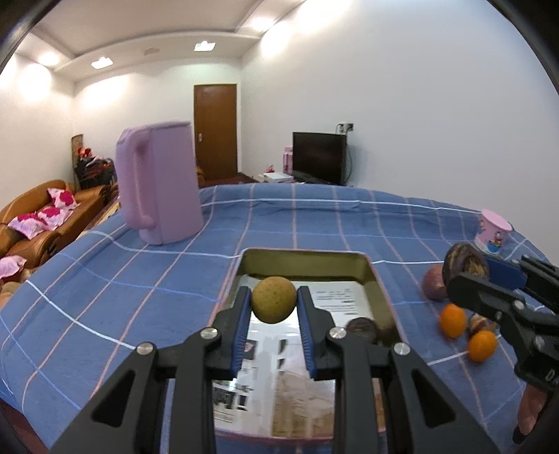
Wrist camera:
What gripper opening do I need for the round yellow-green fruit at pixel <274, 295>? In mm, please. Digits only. 24
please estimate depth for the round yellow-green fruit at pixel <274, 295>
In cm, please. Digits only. 10.7
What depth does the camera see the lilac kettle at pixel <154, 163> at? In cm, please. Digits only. 28.9
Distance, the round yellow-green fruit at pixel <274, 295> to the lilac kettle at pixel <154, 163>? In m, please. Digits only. 0.304
